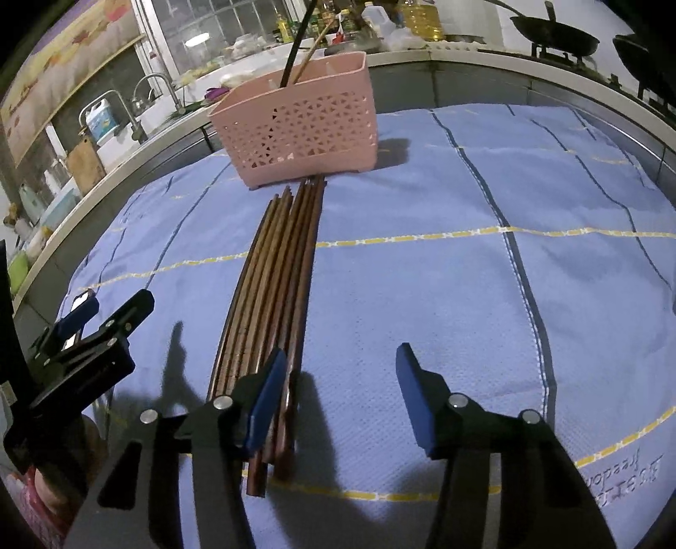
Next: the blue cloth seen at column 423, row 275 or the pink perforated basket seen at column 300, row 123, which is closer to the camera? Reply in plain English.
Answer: Going with the blue cloth.
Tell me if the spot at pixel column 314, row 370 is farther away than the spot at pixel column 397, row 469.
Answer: yes
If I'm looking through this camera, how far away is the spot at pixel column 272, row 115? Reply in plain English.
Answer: It's roughly 0.196 meters from the lens.
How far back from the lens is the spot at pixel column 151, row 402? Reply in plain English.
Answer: Close to 0.141 meters.
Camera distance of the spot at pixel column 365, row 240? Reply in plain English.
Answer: Maybe 0.181 meters.
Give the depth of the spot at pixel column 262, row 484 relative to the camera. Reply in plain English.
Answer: It's roughly 0.100 meters from the lens.
